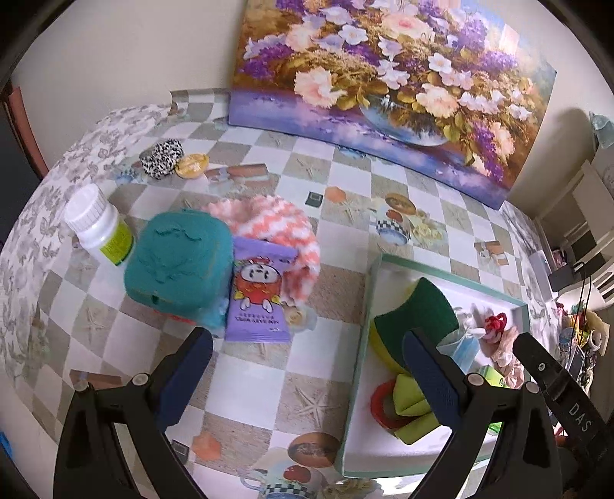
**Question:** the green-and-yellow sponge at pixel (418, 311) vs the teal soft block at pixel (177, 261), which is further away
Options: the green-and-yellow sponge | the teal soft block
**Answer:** the green-and-yellow sponge

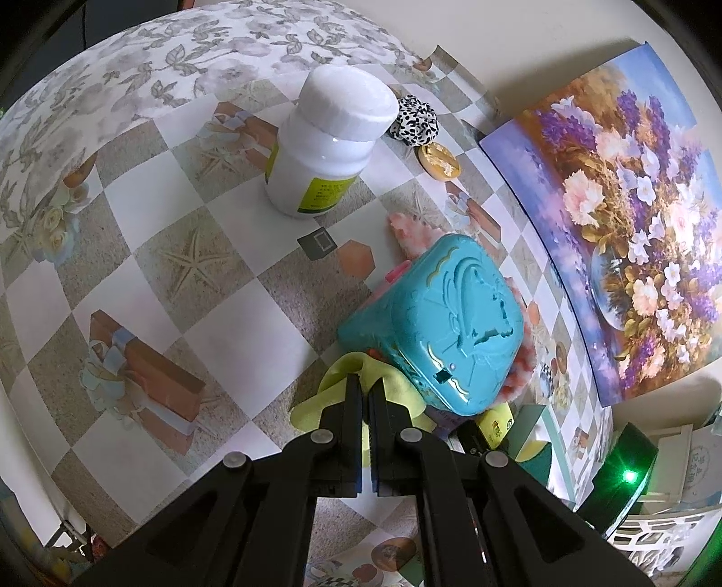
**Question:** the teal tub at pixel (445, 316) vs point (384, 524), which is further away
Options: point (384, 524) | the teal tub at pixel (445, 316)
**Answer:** point (384, 524)

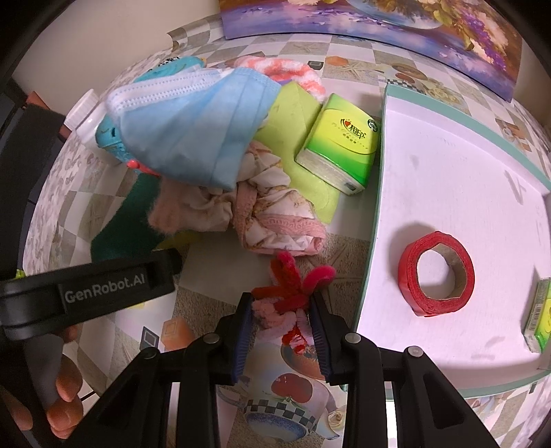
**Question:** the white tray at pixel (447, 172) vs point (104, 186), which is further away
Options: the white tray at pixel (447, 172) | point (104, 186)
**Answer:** point (104, 186)

